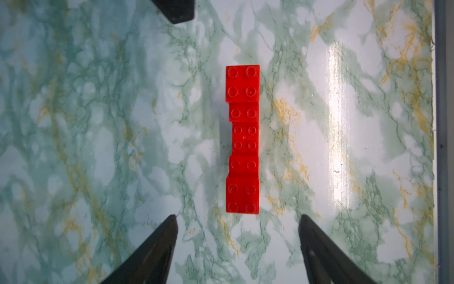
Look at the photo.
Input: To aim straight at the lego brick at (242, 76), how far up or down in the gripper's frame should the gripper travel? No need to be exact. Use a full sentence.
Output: In the end effector frame, the vertical misalignment between the approach axis and the lego brick at (242, 76) is 0.07 m up.
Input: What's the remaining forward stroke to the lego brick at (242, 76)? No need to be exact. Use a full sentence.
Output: To be level with the lego brick at (242, 76), the gripper must still advance 0.09 m.
